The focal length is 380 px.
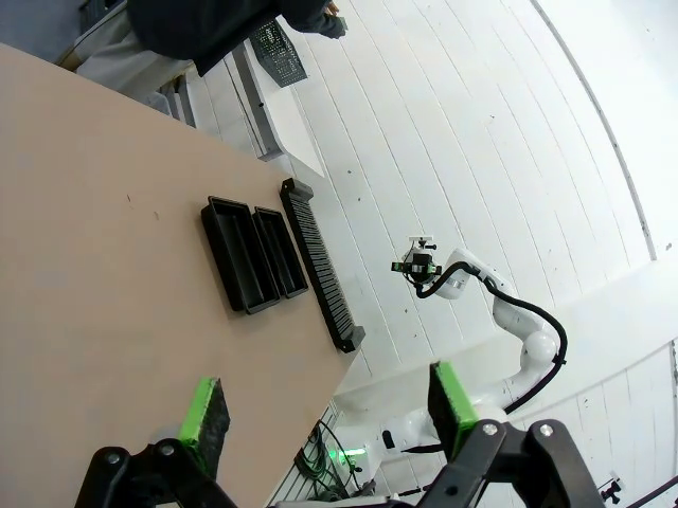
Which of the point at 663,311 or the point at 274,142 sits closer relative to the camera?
the point at 274,142

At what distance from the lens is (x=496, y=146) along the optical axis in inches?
78.88

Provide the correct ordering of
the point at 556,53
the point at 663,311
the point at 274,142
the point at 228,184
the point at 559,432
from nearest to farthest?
the point at 559,432
the point at 228,184
the point at 274,142
the point at 663,311
the point at 556,53

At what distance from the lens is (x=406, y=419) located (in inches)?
40.40

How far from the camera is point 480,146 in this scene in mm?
2023

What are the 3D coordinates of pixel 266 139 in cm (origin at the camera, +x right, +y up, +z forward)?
(-24.5, 41.3, 126.3)

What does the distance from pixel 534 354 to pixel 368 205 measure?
4.519ft

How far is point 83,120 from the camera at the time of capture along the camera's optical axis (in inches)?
14.04

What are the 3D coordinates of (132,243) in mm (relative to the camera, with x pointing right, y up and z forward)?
(-233, 17, 394)

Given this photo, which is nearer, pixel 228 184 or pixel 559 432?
pixel 559 432

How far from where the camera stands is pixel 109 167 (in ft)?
1.274

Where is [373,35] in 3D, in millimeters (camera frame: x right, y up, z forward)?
(228, 1413, 2131)

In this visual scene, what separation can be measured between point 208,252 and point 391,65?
202.3 centimetres

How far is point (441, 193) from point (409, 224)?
254mm

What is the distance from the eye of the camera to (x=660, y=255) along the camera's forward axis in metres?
1.708

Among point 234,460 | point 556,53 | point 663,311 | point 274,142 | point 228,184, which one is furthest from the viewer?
point 556,53

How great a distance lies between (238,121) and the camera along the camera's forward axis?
2445mm

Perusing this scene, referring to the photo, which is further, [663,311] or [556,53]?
[556,53]

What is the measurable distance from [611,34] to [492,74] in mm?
993

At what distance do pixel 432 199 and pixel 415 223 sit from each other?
0.550 ft

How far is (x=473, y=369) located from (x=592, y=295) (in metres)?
0.815

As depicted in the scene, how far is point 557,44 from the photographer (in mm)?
1835

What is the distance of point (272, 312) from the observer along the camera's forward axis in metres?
0.687
